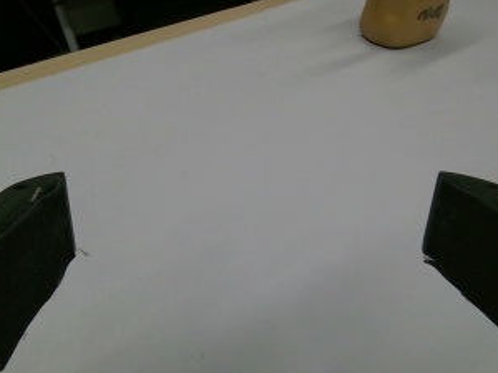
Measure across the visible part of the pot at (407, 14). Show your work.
Real size ≈ 8.0 cm
Edge pixels: (361, 17), (444, 17)
Size in pixels = 444 − 361 = 83 px
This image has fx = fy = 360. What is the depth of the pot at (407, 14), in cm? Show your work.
Depth = focal length × real size / size in pixels = 360 × 8.0 / 83 = 34.7 cm
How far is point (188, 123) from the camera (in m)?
0.30
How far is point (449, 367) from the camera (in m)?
0.15
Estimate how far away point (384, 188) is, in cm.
23.1
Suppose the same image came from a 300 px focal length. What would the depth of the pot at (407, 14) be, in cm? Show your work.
Depth = focal length × real size / size in pixels = 300 × 8.0 / 83 = 28.9 cm
